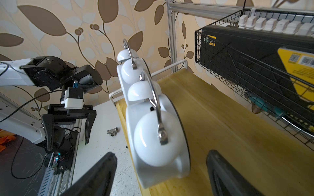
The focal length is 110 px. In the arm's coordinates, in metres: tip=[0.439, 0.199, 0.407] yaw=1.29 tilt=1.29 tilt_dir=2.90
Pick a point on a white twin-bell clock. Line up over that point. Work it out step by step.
White twin-bell clock: at (156, 135)
Going straight down, the gripper lands at: (160, 158)
Error right in the image ≈ 0.001 m
Error up in the image ≈ 0.005 m
Image right, in the arm's axes = (cos(yaw), sin(yaw)) = (cos(1.29), sin(1.29)) = (0.277, 0.961)
Image up, in the arm's axes = (-sin(yaw), cos(yaw)) = (-0.961, 0.277)
Move = error right · image right + error up · image up = 0.001 · (0.277, 0.961) + 0.005 · (-0.961, 0.277) = (-0.005, 0.002) m
New position = tip + move = (0.439, 0.199) + (-0.005, 0.002) = (0.434, 0.201) m
Length of the move = √((-0.005)² + 0.002²) = 0.005 m
Lined up to begin with (within 0.02 m)? 0.005 < 0.02, so yes
